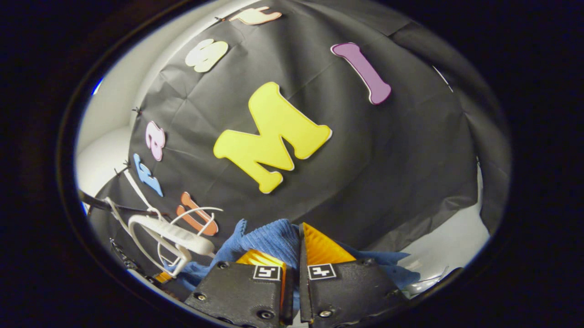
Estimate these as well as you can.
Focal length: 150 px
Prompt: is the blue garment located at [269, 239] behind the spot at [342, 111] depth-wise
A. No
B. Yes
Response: A

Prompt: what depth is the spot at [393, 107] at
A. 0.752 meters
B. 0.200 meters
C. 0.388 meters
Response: C

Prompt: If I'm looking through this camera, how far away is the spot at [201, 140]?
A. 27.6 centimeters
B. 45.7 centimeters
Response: B

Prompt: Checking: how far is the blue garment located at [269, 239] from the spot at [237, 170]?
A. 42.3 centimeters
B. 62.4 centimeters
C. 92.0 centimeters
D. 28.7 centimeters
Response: A

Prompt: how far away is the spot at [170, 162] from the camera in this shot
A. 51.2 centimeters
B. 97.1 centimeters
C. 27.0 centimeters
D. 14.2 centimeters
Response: A

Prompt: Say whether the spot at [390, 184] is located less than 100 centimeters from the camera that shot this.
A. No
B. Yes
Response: B

